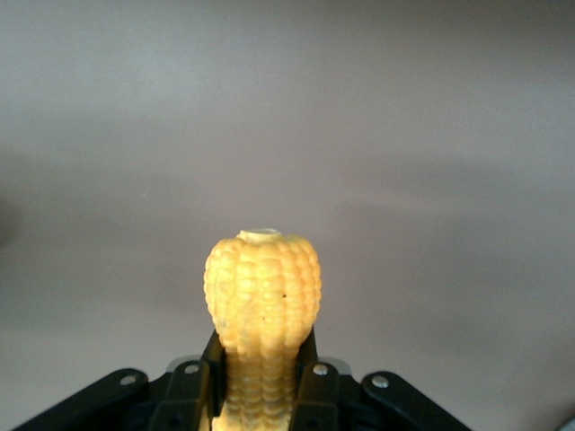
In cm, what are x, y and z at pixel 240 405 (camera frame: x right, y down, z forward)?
(-1.9, 7.3, 13.4)

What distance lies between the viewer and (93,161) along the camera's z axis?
0.402 m

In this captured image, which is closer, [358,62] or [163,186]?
[358,62]

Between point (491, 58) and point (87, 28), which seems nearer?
point (491, 58)

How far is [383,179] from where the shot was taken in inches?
14.77

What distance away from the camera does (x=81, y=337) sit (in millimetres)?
475

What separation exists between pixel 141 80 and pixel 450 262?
1.302ft

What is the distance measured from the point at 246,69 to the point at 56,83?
0.707 feet

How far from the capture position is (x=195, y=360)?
4.80 inches

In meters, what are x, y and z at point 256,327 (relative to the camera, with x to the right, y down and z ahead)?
(-0.012, 0.040, 0.127)

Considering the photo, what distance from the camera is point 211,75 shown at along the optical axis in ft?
1.193

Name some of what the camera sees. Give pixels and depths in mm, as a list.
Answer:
- yellow cob (261, 314): 125 mm

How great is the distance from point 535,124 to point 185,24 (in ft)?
1.206

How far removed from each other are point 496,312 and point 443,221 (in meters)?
0.132

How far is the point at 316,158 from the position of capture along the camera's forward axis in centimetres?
37.6

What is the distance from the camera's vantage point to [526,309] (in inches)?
15.76

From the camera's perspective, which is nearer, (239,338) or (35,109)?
(239,338)

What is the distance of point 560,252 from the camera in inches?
14.89
